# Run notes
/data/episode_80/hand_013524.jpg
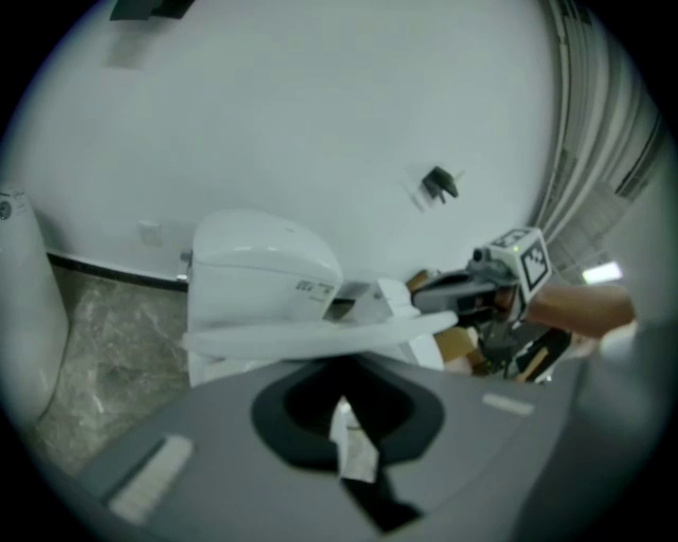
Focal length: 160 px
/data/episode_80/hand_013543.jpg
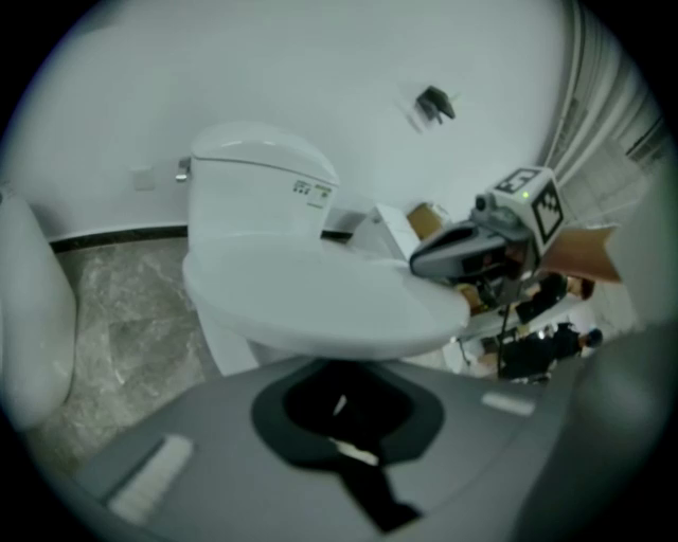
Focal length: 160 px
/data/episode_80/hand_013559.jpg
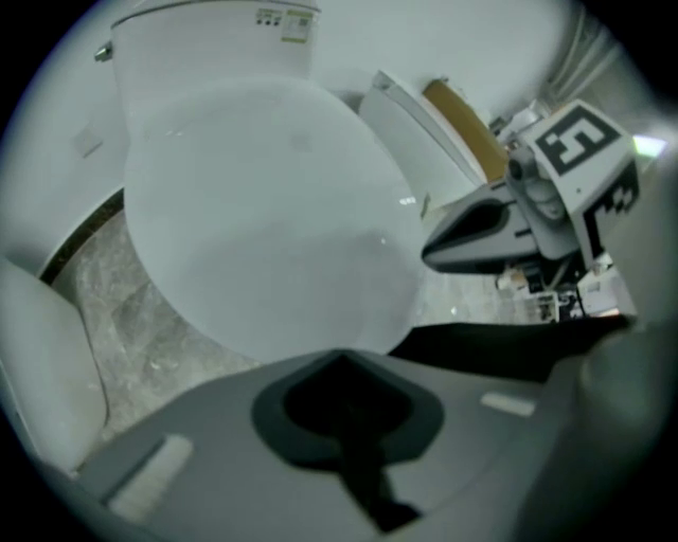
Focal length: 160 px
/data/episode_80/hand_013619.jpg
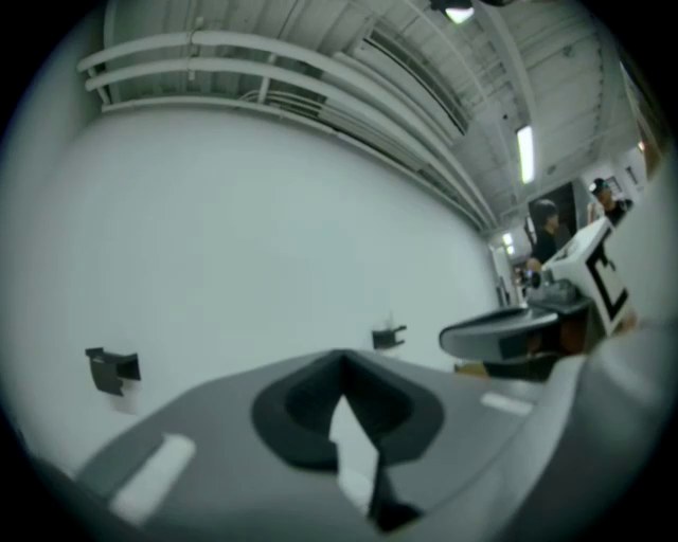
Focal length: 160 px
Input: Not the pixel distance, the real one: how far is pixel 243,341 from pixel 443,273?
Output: 155.5 centimetres.
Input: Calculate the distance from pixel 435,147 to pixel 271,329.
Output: 191.9 centimetres.
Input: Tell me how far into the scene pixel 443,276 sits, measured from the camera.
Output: 131.4 centimetres.
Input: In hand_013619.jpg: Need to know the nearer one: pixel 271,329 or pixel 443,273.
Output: Pixel 271,329.
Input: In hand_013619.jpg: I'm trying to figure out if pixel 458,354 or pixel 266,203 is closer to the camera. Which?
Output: Pixel 458,354.
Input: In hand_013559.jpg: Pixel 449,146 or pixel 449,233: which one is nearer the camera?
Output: Pixel 449,233.
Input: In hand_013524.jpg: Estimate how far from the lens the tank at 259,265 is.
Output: 30.1 centimetres.
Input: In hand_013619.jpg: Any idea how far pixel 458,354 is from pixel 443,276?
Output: 146.1 centimetres.
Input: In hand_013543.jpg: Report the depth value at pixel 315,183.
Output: 38.6 centimetres.
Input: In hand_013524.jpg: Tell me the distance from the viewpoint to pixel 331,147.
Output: 41.5 centimetres.
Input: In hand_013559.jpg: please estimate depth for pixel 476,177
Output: 45.4 centimetres.
